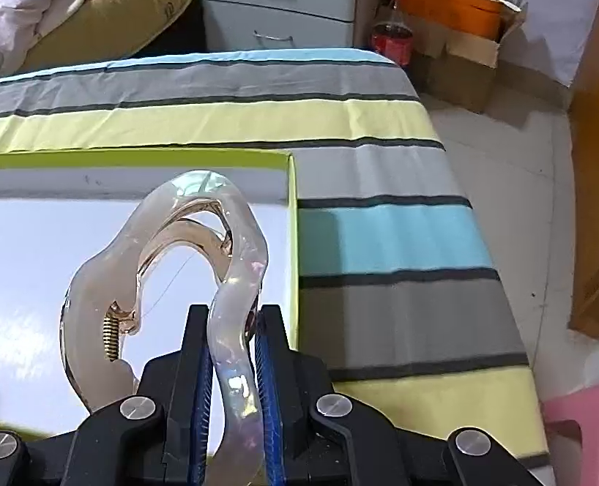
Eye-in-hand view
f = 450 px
Question: In this picture, how far from the camera is the striped cloth located at (380, 184) in centimetres? No need to be exact.
Answer: 26

Question: How far away does the point at (286, 156) sit from the point where this was shot in centimetres? No need to be exact.
Answer: 23

Question: How far do you reckon the point at (482, 162) is from the striped cloth located at (380, 184) in centimetres? No need to be exact.
Answer: 88

Question: How far is the point at (410, 224) beyond the point at (102, 457) as seen from the camera in centimetres? No need to be exact.
Answer: 18

Question: Report the depth value at the point at (592, 116). Measure in centimetres. No need to be exact.
Answer: 92

Question: Which one is farther, camera-wise: the point at (411, 465) or the point at (482, 162)?
Answer: point at (482, 162)

Question: How far does the camera sit from the point at (455, 133) in centimetres? No need to be exact.
Answer: 109

